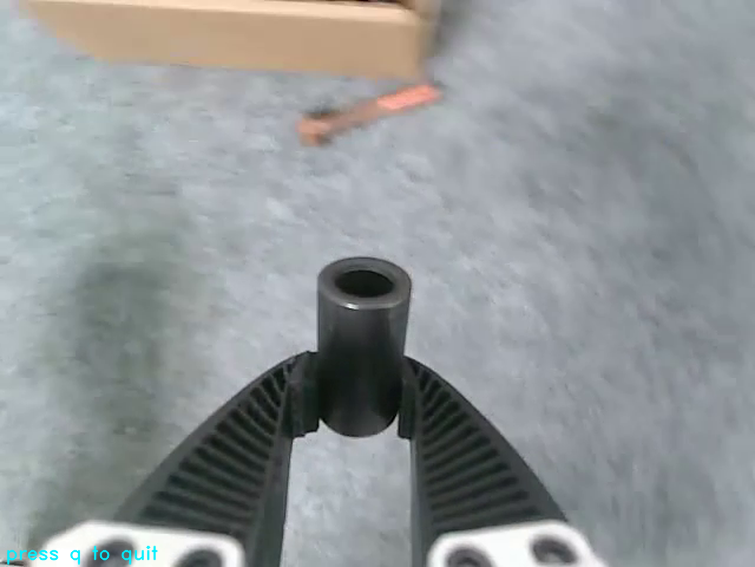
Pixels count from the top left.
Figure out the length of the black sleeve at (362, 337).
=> 41 mm.
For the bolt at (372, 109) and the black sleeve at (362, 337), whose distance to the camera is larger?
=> The bolt.
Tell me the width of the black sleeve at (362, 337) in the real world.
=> 19 mm.
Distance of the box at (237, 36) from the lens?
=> 249 mm.
